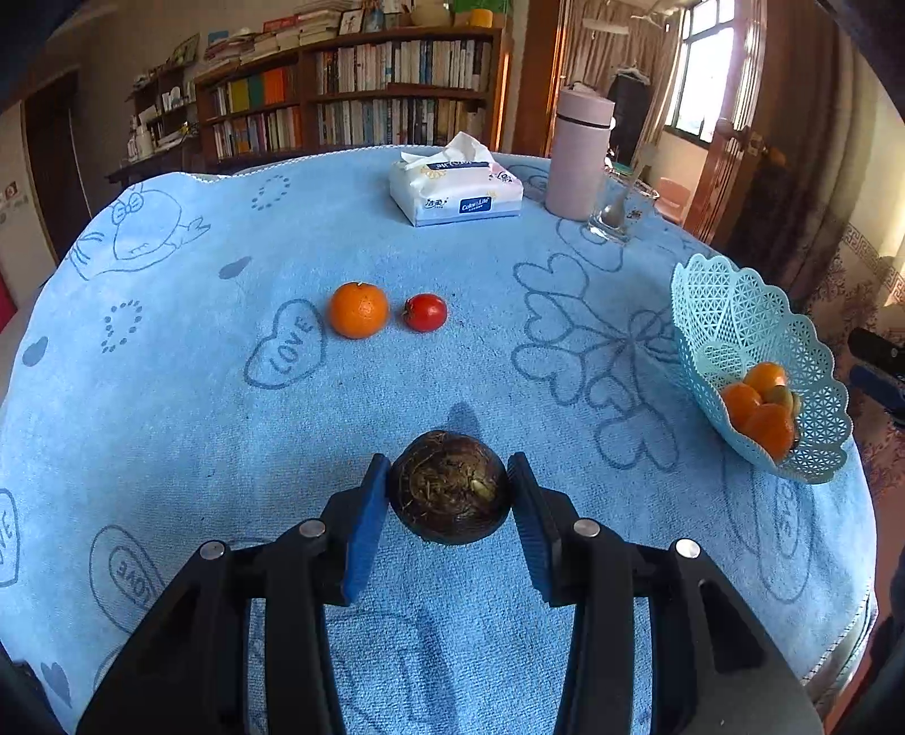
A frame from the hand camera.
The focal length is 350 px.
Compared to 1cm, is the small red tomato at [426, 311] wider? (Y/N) Y
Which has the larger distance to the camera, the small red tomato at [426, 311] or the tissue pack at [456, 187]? the tissue pack
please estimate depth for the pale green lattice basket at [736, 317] 0.247m
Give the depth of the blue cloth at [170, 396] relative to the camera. 0.178m
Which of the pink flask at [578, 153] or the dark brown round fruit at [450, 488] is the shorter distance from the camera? the dark brown round fruit
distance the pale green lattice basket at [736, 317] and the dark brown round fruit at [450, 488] 0.323m
